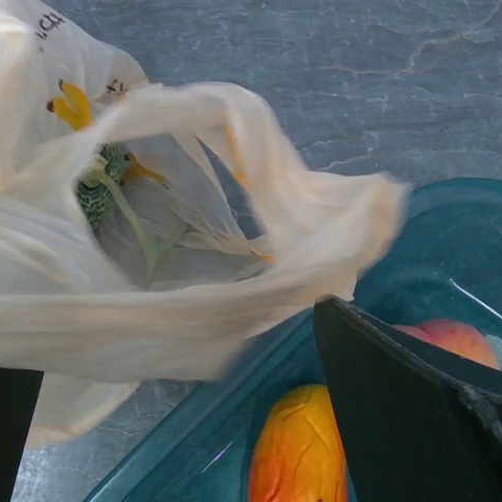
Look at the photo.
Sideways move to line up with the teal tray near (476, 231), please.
0.179m to the right or so.

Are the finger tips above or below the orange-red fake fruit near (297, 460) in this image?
The finger tips appear above the orange-red fake fruit near (297, 460) in the image.

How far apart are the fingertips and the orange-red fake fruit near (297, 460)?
Something like 0.149m.

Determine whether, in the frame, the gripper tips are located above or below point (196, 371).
The gripper tips appear above point (196, 371) in the frame.

